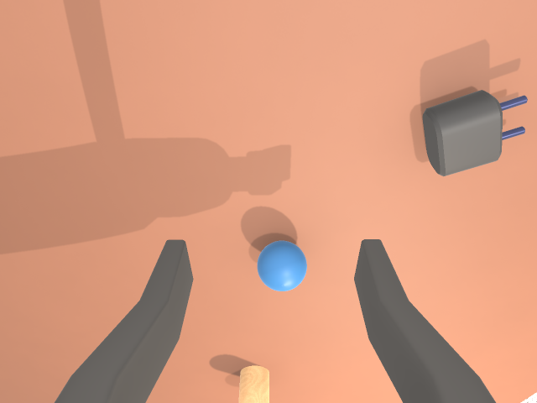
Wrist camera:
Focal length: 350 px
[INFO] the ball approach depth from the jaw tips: 64mm
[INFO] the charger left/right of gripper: right
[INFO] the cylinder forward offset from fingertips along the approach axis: 77mm
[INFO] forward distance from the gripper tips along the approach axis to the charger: 69mm
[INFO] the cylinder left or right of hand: left
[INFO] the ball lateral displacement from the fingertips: right: 7mm
